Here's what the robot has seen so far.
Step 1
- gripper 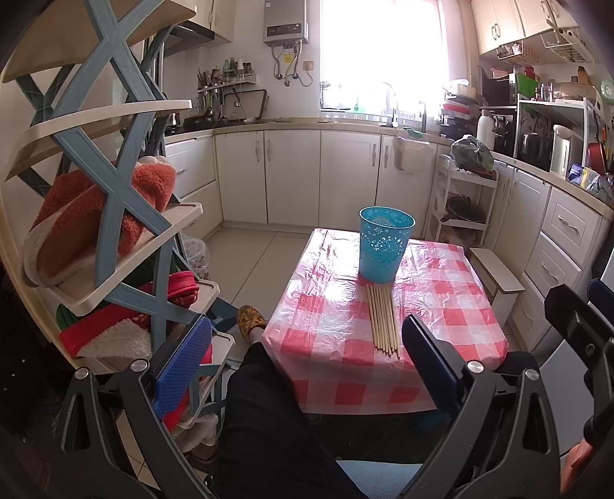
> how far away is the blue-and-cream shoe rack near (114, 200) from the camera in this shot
0.171 m
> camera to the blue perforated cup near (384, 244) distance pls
0.491 m
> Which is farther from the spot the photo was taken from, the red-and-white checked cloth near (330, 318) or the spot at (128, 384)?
the red-and-white checked cloth near (330, 318)
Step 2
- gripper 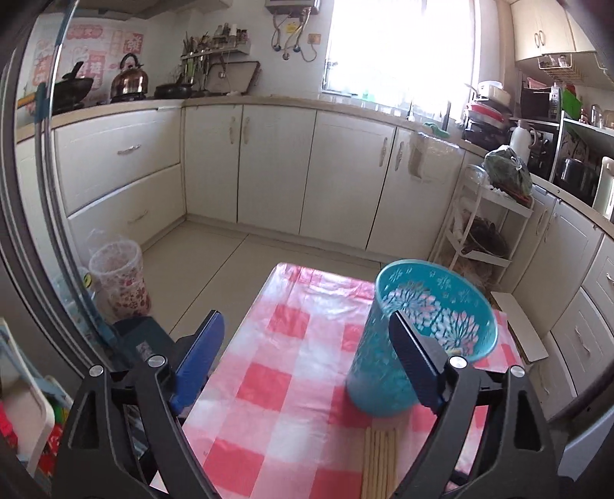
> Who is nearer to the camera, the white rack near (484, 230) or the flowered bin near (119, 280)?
the flowered bin
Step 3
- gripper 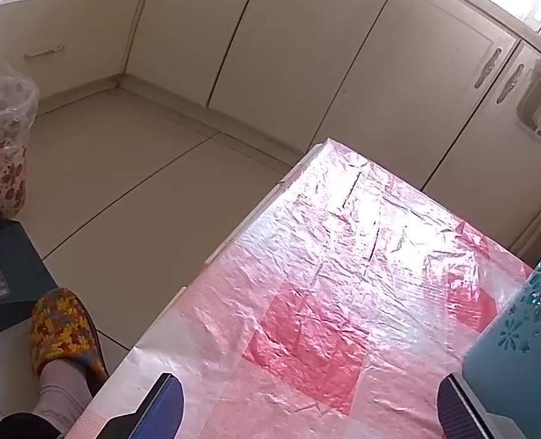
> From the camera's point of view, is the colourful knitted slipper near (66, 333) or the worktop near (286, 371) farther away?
the colourful knitted slipper
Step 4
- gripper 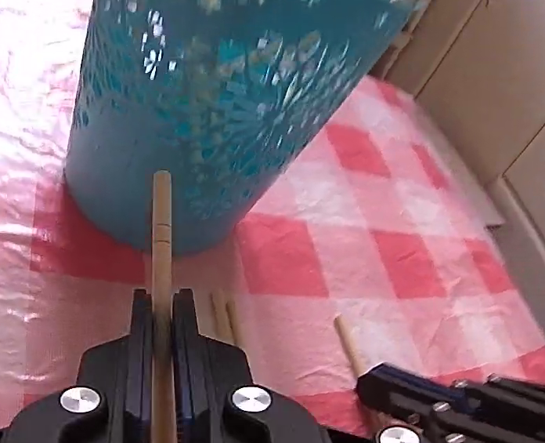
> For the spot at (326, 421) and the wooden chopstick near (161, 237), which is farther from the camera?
the spot at (326, 421)
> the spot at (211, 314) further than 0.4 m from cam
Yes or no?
no
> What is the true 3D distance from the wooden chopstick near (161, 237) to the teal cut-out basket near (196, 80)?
0.054 m
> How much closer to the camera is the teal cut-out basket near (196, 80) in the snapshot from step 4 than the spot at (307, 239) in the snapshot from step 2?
1.130 m
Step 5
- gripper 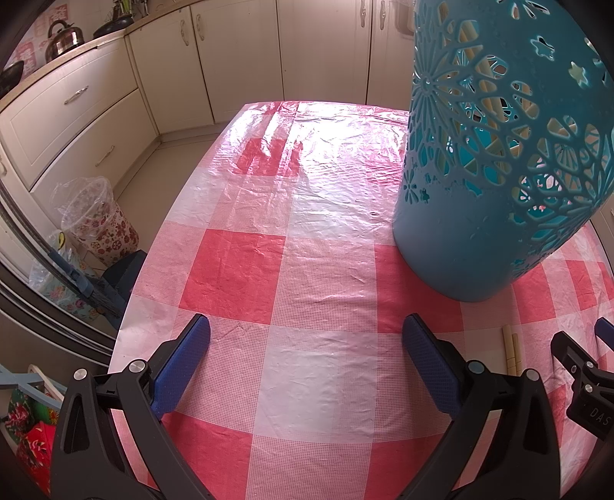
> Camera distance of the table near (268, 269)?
0.130 m
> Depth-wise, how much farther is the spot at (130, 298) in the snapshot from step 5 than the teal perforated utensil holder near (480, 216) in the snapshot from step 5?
0.042 m
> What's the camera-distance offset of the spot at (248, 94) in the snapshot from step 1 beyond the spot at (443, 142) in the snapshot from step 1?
0.484 m
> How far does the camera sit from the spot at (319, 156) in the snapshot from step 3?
0.318 m
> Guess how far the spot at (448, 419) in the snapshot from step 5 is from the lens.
0.078 m
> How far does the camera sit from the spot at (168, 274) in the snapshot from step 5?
0.125 m
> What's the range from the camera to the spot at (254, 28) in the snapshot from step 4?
0.139 m
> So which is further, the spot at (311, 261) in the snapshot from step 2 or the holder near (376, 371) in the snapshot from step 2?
the spot at (311, 261) in the snapshot from step 2
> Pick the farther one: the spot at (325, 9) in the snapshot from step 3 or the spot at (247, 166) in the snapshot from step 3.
the spot at (247, 166) in the snapshot from step 3
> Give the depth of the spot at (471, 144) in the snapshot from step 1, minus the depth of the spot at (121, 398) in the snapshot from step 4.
0.846 m
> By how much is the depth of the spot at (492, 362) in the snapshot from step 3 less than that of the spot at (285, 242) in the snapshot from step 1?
1.427 m
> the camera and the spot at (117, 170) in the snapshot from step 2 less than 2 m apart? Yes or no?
yes
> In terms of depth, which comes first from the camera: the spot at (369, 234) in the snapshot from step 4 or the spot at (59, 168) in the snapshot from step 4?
the spot at (59, 168) in the snapshot from step 4
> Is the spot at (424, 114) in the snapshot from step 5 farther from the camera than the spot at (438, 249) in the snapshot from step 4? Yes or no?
no
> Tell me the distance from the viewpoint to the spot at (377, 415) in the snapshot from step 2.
0.215 m
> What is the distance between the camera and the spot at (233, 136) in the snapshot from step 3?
1.247 m
